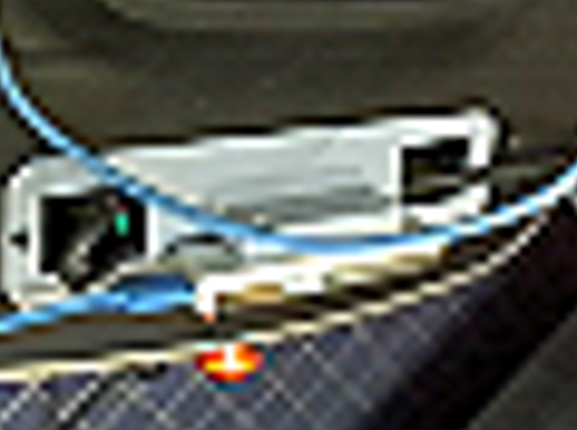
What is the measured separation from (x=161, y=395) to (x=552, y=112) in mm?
543

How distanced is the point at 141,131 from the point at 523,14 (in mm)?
179

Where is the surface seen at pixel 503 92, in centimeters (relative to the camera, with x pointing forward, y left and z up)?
(39.9, -8.9, 5.3)

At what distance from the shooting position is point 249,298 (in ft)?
1.036

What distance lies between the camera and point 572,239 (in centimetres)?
116.1

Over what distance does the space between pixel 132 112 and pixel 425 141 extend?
0.135 m

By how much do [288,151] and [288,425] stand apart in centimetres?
70.5

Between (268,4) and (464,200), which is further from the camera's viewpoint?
(464,200)

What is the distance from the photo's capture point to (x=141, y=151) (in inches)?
11.71

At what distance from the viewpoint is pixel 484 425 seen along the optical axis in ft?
2.952

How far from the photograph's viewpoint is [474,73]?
383 mm

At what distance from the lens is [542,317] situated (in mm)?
1198

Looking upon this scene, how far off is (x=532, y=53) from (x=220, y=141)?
0.158 meters

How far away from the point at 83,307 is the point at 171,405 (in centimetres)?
61.9

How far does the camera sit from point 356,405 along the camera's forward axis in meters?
1.049

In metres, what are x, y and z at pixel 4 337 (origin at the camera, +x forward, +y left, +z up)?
(0.285, 0.095, -0.042)

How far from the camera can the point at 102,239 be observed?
11.64 inches

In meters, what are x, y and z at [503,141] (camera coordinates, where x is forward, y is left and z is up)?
(0.412, -0.092, 0.033)

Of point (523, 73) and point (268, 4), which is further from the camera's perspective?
point (523, 73)

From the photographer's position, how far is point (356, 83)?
0.346 meters

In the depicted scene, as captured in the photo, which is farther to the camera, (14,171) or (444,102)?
(444,102)
